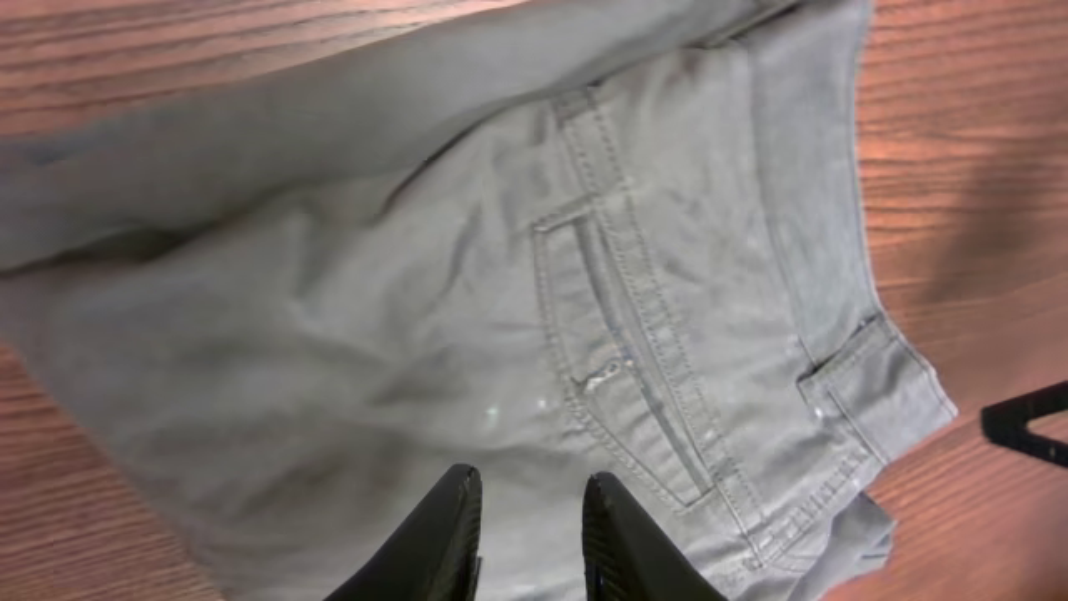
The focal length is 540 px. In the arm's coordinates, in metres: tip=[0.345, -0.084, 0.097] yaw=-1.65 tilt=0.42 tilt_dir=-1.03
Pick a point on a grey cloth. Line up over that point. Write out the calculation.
Grey cloth: at (476, 244)
Spot straight below the gripper: (430, 334)
Gap right in the picture ≈ 0.018 m
Gap up in the picture ≈ 0.031 m
Picture right, in the arm's axes = (cos(yaw), sin(yaw)) = (cos(-1.65), sin(-1.65)) = (-0.079, -0.997)
Picture up, in the arm's axes = (-sin(yaw), cos(yaw)) = (0.997, -0.079)
Move = gap right * picture right + gap up * picture up = 0.018 * (-0.079, -0.997) + 0.031 * (0.997, -0.079) = (0.029, -0.020) m
Goal = tip + move = (0.345, -0.084) + (0.029, -0.020) = (0.374, -0.104) m
Distance to move = sqrt(0.029^2 + (-0.020)^2) = 0.035 m
Lined up before the move (within 0.02 m)? 0.035 >= 0.02, so no
